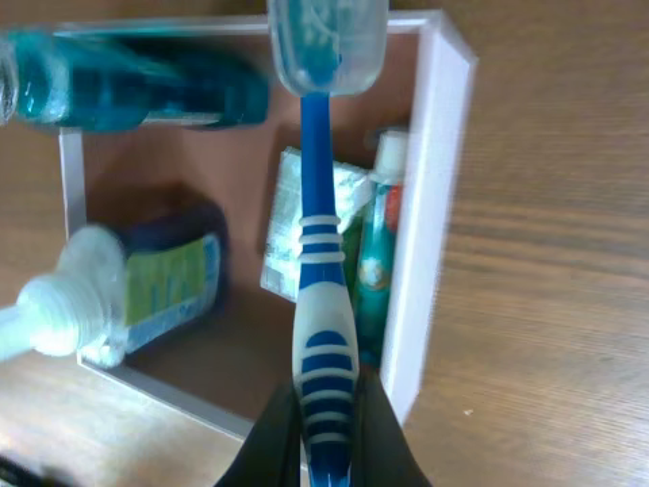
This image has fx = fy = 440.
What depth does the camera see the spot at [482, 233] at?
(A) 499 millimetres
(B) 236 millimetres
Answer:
(B)
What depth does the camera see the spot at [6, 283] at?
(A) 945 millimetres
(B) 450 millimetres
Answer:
(B)
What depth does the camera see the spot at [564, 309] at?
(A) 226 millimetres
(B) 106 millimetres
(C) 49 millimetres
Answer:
(A)
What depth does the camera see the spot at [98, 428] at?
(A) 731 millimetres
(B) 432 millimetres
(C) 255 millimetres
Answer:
(B)
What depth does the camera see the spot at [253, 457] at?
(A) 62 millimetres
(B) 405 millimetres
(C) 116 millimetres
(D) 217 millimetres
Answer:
(A)
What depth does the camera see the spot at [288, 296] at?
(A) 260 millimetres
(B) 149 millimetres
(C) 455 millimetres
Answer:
(A)
